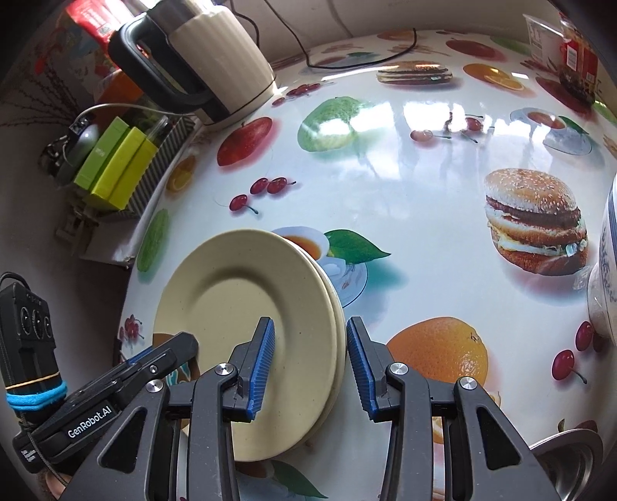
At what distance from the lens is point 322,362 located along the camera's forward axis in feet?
0.331

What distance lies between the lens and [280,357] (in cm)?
11.8

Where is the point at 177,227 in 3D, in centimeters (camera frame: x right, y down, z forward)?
(-15.6, -4.1, 25.0)

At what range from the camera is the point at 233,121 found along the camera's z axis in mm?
288

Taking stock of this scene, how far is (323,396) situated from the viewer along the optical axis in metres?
0.094

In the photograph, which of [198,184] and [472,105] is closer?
[472,105]

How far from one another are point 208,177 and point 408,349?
10.78 inches

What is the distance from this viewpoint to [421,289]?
123mm

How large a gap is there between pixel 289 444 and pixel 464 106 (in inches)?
11.21

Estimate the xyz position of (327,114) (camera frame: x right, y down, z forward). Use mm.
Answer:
(21, -154, 212)

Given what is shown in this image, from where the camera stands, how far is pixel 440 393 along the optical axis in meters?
0.065

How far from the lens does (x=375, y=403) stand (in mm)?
65

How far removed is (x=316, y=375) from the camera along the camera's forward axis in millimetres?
100

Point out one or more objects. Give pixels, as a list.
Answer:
- steel bowl [571, 470]
- cream electric kettle [216, 66]

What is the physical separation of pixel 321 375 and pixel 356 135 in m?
0.188

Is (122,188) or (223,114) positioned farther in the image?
(122,188)

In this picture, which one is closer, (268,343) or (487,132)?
(268,343)

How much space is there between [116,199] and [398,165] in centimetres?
44.1
